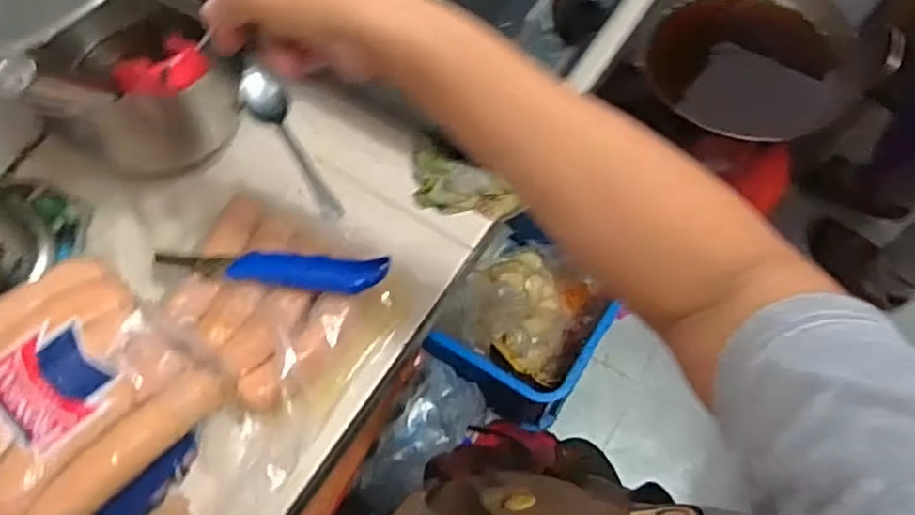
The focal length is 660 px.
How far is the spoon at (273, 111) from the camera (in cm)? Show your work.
Edge pixels: (240, 72), (344, 212)
True size across the line of sight ≈ 15.7 cm
Size in pixels = sqrt((344 - 240)^2 + (212 - 72)^2) = 174 px
Depth = focal length * true size / size in pixels = 660 * 15.7 / 174 = 59.6 cm
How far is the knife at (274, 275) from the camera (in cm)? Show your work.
Edge pixels: (154, 261), (388, 271)
True size across the line of sight ≈ 18.2 cm
Size in pixels = sqrt((388 - 154)^2 + (271 - 261)^2) = 234 px
Depth = focal length * true size / size in pixels = 660 * 18.2 / 234 = 51.3 cm
